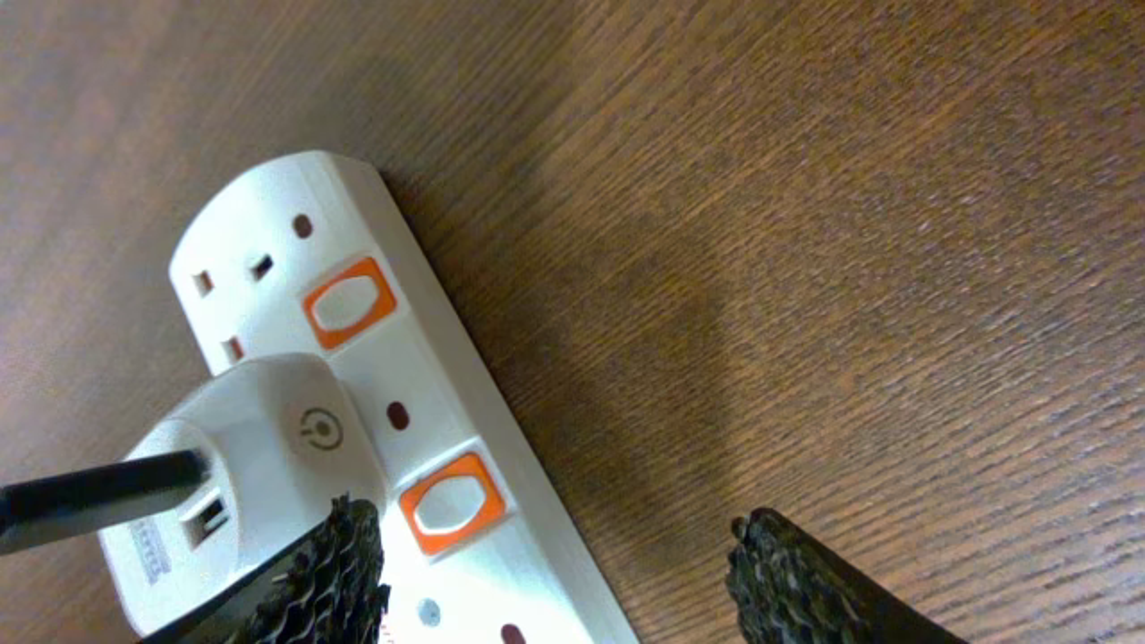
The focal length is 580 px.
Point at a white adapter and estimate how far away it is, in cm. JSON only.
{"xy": [269, 421], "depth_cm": 11.1}
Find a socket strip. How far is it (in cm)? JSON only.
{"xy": [305, 278], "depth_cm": 14.7}
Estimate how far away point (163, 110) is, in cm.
21.6
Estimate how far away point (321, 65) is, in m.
0.181
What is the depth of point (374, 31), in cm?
17.1
